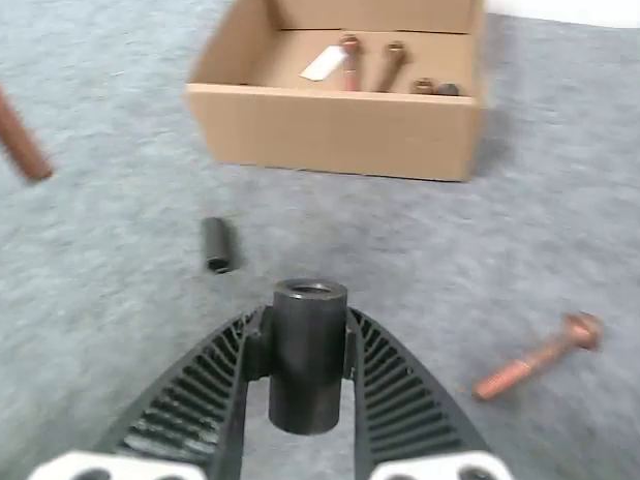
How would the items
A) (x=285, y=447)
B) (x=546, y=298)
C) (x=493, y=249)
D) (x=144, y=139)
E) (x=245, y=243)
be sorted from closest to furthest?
(x=285, y=447), (x=546, y=298), (x=493, y=249), (x=245, y=243), (x=144, y=139)

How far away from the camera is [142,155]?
37.0 cm

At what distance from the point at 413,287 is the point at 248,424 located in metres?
0.120

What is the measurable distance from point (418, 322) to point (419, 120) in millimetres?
121

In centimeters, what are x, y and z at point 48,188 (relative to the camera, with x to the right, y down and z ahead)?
(-20.5, -3.9, 35.9)

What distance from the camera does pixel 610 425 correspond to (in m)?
0.222

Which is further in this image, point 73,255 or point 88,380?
point 73,255

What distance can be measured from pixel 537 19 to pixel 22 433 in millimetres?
503

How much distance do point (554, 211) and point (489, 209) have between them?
0.132 ft

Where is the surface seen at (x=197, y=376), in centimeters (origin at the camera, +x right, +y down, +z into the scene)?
(-2.6, 2.9, 9.9)

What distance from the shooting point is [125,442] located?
3.11 inches

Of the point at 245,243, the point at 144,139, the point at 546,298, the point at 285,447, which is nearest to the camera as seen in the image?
the point at 285,447

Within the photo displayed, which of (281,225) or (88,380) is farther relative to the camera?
(281,225)

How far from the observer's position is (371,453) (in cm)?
8.1

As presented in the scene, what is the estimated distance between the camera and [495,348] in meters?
0.250

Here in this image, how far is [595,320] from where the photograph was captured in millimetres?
239

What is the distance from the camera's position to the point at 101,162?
36.9 cm

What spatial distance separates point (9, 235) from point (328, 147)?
233 mm

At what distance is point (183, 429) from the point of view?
0.273 ft

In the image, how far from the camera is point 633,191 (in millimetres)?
300

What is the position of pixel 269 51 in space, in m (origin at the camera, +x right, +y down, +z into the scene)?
(-0.047, -0.174, 0.433)

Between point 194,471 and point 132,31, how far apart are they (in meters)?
0.509

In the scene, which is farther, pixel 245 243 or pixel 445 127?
pixel 245 243
